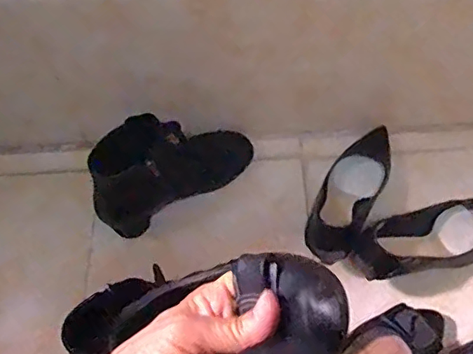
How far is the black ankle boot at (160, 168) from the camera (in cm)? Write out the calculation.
Endpoints: (98, 218), (243, 134)
Real size ≈ 21.9 cm
Size in pixels = √((243 − 98)² + (218 − 134)²) = 168 px
Focal length ≈ 550 px
Depth = focal length × real size ÷ size in pixels = 550 × 21.9 ÷ 168 = 71.7 cm
